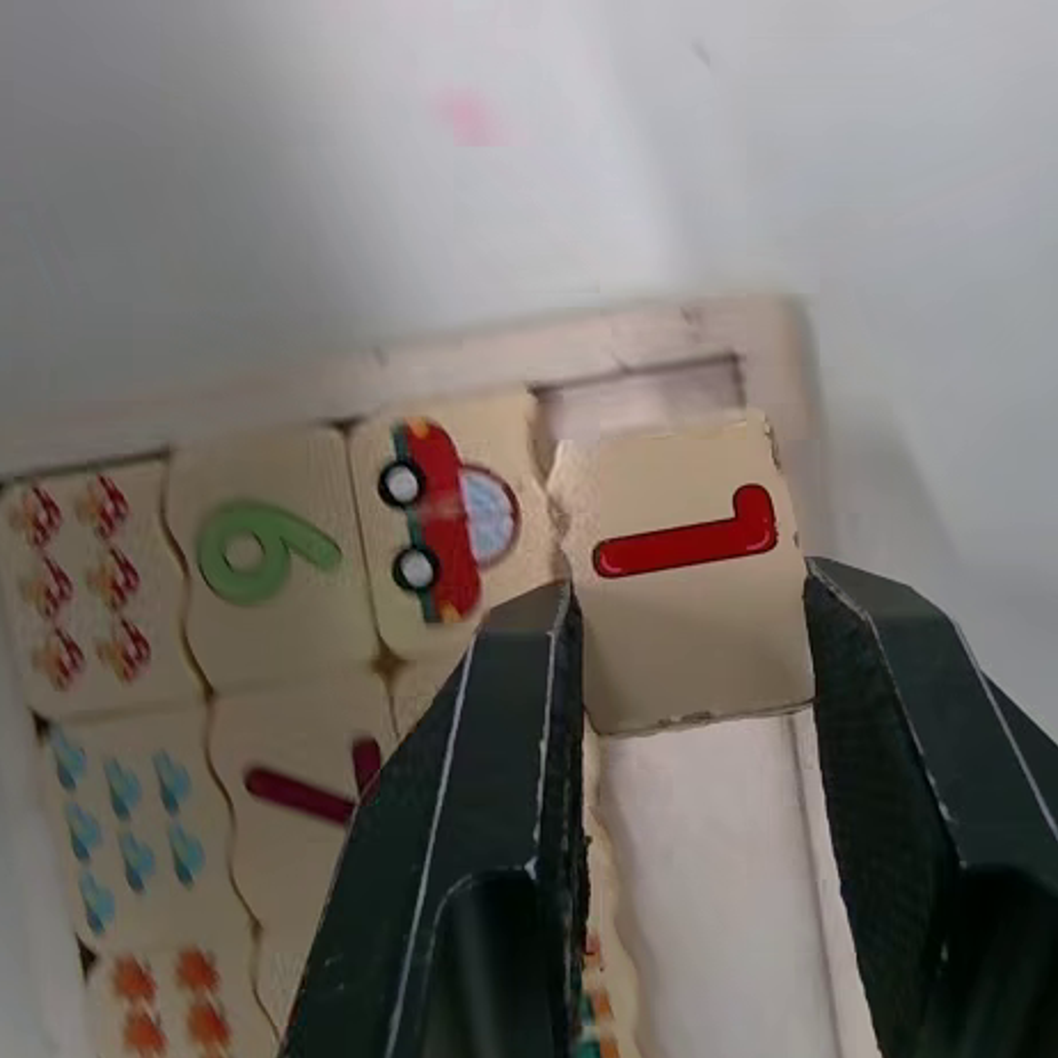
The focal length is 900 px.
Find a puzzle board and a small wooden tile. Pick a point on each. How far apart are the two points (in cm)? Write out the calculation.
Puzzle board: pixel (204, 571), depth ≈ 13.3 cm
Small wooden tile: pixel (449, 493), depth ≈ 12.9 cm
Gap across the image ≈ 3.9 cm
Depth gap = 13.3 − 12.9 = 0.4 cm
Distance = √(gap across the image² + depth gap²) = √(3.9² + 0.4²) = 3.9 cm
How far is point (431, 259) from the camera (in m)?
0.131
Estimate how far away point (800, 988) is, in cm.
13.4
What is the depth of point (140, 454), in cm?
13.4
